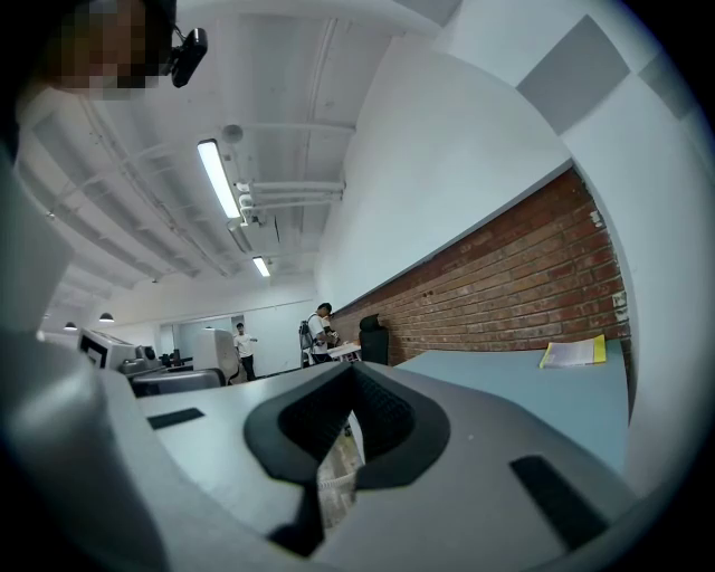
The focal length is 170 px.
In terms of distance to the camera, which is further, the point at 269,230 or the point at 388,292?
the point at 269,230

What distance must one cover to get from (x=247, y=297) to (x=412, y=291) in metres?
5.030

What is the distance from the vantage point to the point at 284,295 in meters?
4.974

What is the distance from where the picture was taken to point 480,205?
630mm

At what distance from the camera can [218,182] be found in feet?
4.680

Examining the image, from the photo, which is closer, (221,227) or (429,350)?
(429,350)

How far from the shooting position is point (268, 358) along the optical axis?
4.327 m

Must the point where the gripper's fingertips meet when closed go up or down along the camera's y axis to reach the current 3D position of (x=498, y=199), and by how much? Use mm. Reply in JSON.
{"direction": "up", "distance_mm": 397}

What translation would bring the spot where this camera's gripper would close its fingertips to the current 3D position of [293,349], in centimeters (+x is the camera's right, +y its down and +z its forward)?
(-184.6, 194.9, 447.2)

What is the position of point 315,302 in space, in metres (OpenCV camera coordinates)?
(-1.273, 0.663, 5.136)

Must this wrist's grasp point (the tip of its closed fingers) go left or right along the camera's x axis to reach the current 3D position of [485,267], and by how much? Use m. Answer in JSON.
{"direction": "right", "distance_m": 0.705}

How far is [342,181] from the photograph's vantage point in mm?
2042

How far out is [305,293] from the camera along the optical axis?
5152 millimetres

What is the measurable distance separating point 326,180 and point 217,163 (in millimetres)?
1458

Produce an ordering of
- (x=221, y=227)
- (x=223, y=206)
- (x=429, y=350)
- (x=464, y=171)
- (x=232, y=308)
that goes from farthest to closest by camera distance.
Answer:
(x=232, y=308)
(x=221, y=227)
(x=223, y=206)
(x=429, y=350)
(x=464, y=171)

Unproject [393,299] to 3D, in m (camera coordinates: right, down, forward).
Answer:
(0.380, 0.195, 1.689)

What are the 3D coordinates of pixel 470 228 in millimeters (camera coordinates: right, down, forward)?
(565, -260, 722)

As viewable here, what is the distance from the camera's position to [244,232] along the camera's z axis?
233.4cm

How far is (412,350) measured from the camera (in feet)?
4.845

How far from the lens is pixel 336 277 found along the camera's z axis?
3015 mm

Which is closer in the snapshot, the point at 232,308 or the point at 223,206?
the point at 223,206

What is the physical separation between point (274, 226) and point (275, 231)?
133 mm

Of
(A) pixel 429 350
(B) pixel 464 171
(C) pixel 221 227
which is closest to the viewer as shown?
(B) pixel 464 171

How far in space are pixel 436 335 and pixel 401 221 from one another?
35.52 inches

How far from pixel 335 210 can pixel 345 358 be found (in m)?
2.228

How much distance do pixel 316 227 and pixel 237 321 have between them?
373.3 centimetres

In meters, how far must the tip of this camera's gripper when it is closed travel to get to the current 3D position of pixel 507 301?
0.965
